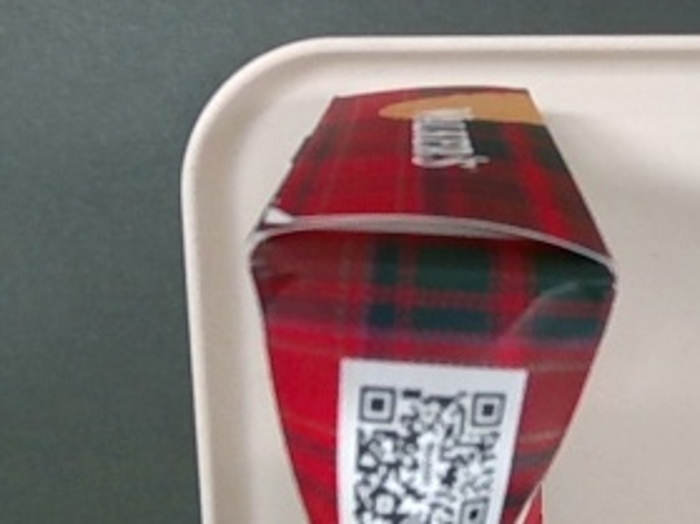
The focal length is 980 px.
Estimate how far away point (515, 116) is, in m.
0.178
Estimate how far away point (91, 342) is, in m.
0.230
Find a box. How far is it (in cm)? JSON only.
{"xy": [435, 347], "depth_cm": 11.1}
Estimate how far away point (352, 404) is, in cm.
11.1
